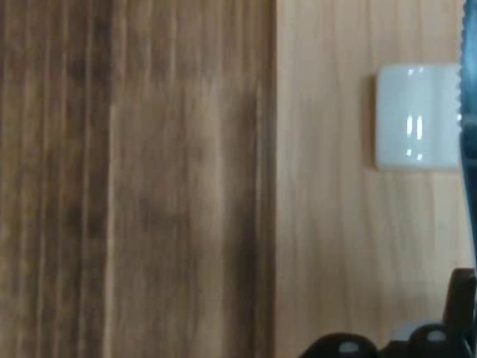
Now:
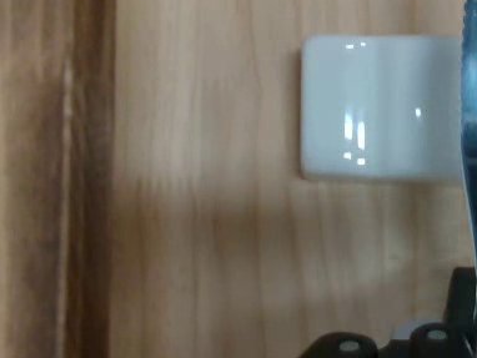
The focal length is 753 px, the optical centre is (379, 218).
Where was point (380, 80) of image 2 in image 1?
[433, 96]
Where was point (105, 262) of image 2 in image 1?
[274, 207]
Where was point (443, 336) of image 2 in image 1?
on the gripper
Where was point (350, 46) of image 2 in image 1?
[411, 71]
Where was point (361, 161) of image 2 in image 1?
[419, 157]
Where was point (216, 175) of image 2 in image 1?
[309, 167]
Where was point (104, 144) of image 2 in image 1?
[274, 133]
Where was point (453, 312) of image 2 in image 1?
on the gripper
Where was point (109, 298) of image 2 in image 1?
[275, 231]
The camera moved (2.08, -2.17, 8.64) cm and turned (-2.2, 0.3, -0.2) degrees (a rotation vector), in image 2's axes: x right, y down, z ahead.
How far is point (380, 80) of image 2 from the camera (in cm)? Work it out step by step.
Same point in image 1: (433, 96)
Lens distortion: small
Without the rotation = (433, 96) rotated by (2.2, -0.3, 0.2) degrees = (430, 66)
Parallax in x = 430 - 380 = 50 px
Pixels from centre = 430 - 379 = 51 px
Depth = (focal length * move right - pixels from centre * move ahead) / parallax = (753 * 2.08 - 51 * 8.64) / 50 = (1566.24 - 440.64) / 50 = 1125.6 / 50 = 22.5 cm
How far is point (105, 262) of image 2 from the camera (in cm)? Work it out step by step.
Same point in image 1: (274, 207)
Lens distortion: small
Without the rotation = (274, 207) rotated by (2.2, -0.3, 0.2) degrees = (270, 178)
Parallax in x = 270 - 105 = 165 px
Pixels from centre = 270 - 379 = -109 px
Depth = (focal length * move right - pixels from centre * move ahead) / parallax = (753 * 2.08 - (-109) * 8.64) / 165 = (1566.24 - (-941.76)) / 165 = 2508 / 165 = 15.2 cm
